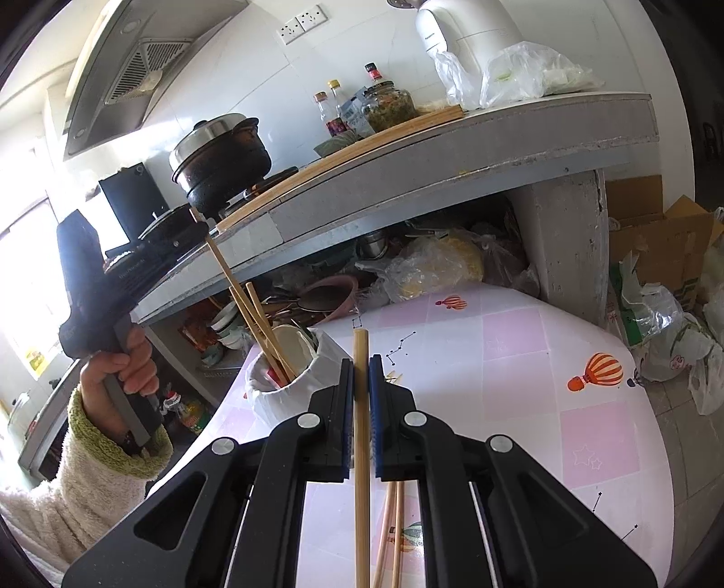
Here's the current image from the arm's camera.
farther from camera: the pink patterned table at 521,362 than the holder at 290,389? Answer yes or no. Yes
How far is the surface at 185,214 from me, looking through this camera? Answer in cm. 83.1
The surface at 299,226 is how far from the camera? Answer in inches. 15.6
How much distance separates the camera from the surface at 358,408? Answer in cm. 11.3
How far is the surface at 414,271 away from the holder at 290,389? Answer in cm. 39.0
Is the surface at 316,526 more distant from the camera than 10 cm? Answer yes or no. Yes
